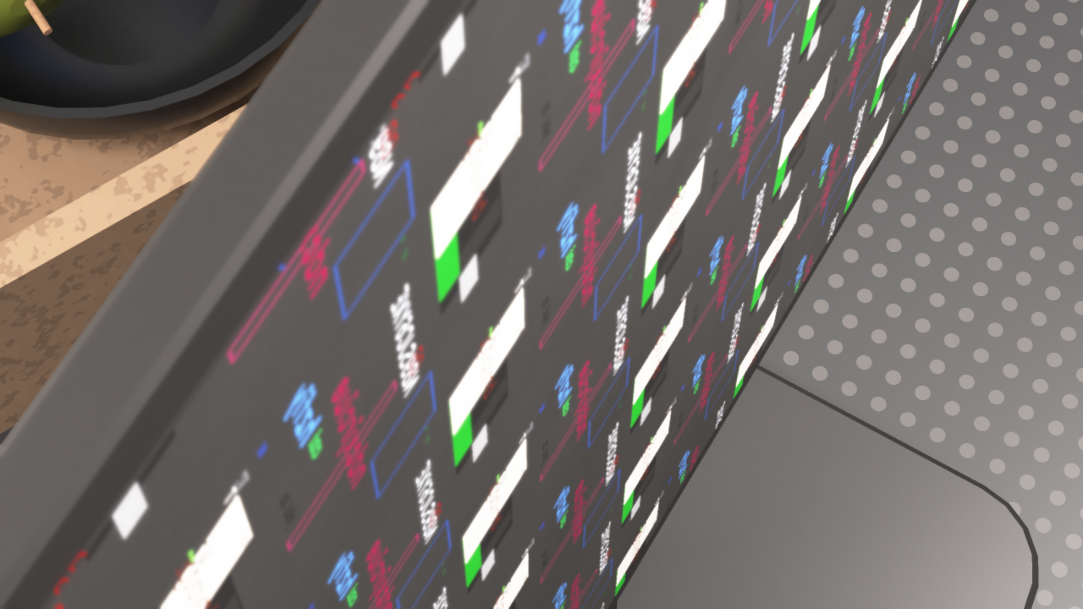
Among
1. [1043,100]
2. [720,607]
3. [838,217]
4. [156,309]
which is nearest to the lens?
[156,309]

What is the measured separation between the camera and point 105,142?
2.261ft

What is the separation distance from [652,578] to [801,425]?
0.192 ft

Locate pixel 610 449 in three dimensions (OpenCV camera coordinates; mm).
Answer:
(12, 25, 418)

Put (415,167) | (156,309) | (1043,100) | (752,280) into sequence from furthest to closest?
(1043,100) > (752,280) > (415,167) > (156,309)

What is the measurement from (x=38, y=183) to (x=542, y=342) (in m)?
0.39

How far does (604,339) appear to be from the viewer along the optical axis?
1.191ft

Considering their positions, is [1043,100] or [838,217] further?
[1043,100]

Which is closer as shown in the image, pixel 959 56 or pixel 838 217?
pixel 838 217

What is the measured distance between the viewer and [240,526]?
23.7 centimetres

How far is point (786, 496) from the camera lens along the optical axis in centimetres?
63.9

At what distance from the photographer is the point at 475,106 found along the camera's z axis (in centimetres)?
24.0

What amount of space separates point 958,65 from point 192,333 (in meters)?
0.53

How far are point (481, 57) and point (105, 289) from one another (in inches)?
15.96

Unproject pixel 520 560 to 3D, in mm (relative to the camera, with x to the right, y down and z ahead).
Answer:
(-3, 41, 391)

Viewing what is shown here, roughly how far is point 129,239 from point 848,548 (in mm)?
201

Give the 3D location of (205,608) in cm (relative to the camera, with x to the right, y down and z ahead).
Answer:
(-3.3, 3.0, 24.0)

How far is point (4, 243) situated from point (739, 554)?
20.3 cm

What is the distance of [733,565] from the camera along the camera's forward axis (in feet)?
2.07

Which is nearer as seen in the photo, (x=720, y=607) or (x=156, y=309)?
(x=156, y=309)

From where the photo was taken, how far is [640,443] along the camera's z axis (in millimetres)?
445

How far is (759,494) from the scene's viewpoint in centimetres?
63.9

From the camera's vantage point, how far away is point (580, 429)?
15.03 inches
